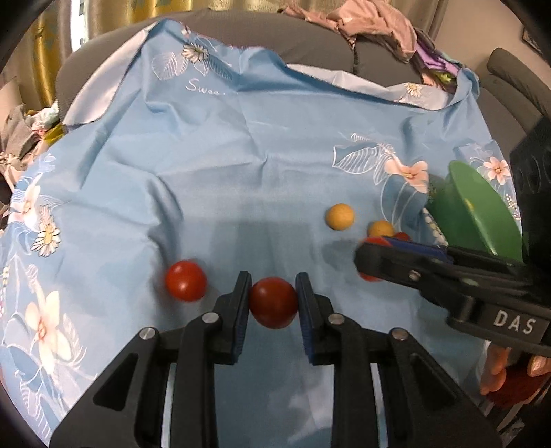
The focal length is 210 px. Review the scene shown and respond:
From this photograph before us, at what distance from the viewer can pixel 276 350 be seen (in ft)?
0.45

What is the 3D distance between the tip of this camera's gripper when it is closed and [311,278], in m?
0.05

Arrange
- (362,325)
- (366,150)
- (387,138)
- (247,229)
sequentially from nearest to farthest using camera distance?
(362,325) → (247,229) → (366,150) → (387,138)

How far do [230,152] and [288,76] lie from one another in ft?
1.03

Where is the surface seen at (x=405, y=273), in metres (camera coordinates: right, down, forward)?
(0.063, 0.023, 0.087)

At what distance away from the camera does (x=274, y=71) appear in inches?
14.00

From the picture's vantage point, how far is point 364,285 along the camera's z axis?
0.18 metres

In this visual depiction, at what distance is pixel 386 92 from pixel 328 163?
39.0cm

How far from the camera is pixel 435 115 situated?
43.2cm

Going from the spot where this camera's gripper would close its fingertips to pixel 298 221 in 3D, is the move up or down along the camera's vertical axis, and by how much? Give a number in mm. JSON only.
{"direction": "up", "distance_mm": 39}

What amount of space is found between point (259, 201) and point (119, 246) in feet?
0.45

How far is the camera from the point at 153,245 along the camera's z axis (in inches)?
5.28

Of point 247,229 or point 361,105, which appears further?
point 361,105

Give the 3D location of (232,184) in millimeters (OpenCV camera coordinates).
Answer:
(-43, -40, 202)

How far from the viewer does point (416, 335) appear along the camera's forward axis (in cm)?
14.9

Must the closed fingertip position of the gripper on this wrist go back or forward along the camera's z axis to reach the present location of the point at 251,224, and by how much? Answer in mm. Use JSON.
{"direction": "forward", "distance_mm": 64}

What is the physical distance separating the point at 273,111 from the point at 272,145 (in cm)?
14.0

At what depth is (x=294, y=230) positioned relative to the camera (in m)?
0.20

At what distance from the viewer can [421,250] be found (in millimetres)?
111

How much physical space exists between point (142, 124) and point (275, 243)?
281 millimetres

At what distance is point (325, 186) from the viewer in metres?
0.23

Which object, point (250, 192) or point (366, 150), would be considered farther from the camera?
point (366, 150)

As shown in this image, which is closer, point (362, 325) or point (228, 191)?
point (362, 325)

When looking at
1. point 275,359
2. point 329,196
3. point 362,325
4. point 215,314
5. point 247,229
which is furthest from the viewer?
point 329,196

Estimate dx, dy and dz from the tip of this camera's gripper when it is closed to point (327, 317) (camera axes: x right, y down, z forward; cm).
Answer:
(2.1, 0.3, -5.2)

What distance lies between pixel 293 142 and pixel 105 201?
0.23 m

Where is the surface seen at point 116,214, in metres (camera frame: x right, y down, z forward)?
(-0.138, -0.010, 0.145)
